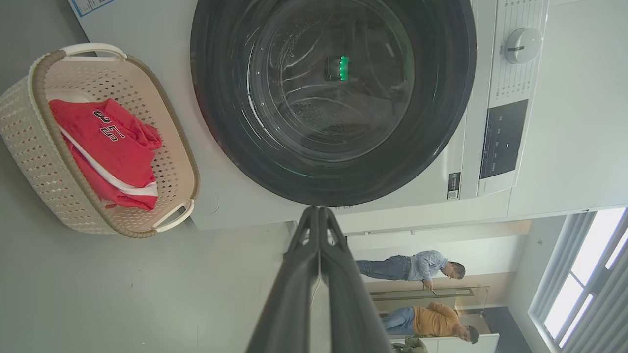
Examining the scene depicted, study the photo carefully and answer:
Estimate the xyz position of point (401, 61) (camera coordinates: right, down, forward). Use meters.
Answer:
(0.159, -0.209, 0.437)

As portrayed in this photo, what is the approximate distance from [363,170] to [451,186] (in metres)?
0.208

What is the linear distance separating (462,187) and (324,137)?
321mm

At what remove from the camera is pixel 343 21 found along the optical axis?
0.433 metres

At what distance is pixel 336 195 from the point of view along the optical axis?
499mm

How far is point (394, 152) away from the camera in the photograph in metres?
0.469

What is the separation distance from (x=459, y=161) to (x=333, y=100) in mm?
290

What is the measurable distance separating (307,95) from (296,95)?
0.069ft

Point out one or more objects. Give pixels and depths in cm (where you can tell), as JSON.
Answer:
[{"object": "door", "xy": [452, 98], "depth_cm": 41.4}, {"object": "clothes", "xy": [112, 151]}, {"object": "basket", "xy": [29, 147]}]

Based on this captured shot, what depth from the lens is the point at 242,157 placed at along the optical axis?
0.481 metres

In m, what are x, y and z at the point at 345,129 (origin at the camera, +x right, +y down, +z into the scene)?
(0.068, -0.099, 0.505)

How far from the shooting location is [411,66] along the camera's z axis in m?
0.429

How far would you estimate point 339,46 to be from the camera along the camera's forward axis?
1.495ft

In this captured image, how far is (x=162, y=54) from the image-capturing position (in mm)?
429

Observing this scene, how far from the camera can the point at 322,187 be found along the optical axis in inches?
19.63
